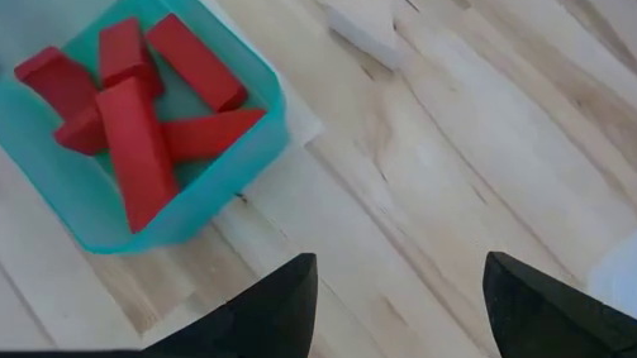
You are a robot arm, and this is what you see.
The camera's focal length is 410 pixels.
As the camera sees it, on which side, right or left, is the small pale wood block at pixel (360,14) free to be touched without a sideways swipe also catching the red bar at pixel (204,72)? Right.
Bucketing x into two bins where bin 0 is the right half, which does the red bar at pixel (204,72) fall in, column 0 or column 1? Column 1.
